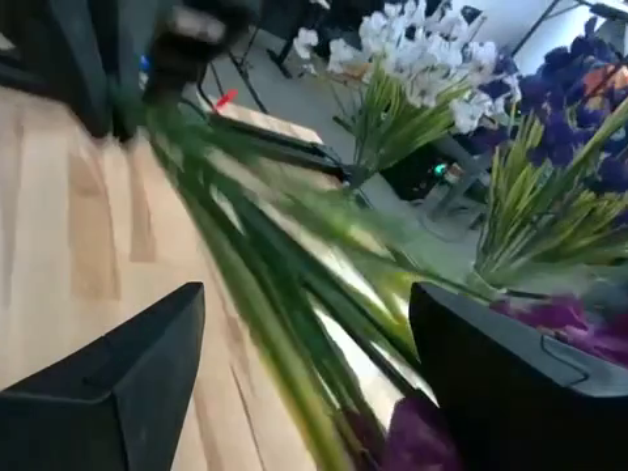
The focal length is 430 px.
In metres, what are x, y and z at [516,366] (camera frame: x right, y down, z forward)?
(0.032, 0.021, 0.071)

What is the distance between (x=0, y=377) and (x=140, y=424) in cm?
27.9

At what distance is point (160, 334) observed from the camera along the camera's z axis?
7.3 centimetres

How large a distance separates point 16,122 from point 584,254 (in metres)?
0.601

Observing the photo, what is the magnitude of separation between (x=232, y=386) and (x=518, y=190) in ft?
0.995

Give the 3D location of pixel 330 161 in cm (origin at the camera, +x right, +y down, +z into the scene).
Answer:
(3.0, -14.6, 84.3)

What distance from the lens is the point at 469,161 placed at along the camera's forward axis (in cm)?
344.3

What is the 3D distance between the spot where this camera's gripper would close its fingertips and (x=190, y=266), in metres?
0.361

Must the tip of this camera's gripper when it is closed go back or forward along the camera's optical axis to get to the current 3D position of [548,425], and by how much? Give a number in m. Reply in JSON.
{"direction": "back", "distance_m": 0.045}

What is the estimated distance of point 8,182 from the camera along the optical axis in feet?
1.277

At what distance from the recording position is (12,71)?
0.501 metres

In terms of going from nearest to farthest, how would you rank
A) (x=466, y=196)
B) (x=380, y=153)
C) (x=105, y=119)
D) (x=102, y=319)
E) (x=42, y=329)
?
(x=105, y=119) → (x=42, y=329) → (x=102, y=319) → (x=380, y=153) → (x=466, y=196)

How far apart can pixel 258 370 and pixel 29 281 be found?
0.694ft

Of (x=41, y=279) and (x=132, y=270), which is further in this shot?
(x=132, y=270)

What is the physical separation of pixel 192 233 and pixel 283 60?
455.3cm

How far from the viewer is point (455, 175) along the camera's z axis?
3.566 metres

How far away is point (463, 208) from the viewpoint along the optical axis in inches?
148.97

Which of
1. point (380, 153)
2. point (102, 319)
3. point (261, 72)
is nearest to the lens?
point (102, 319)

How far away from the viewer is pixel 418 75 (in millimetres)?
454

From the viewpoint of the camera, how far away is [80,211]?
41.5 centimetres

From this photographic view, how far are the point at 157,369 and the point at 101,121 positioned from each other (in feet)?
0.451

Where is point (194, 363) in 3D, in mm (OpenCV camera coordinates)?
(-27, 28, 93)

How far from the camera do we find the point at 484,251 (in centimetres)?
44.6

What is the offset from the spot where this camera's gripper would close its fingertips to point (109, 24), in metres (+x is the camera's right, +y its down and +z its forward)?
(-0.094, -0.113, 0.073)

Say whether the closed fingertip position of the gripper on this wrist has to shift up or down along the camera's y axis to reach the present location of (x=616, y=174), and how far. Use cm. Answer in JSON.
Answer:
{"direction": "up", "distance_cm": 6.3}

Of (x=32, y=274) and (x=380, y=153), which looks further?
(x=380, y=153)

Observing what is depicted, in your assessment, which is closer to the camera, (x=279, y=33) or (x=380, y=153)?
(x=380, y=153)
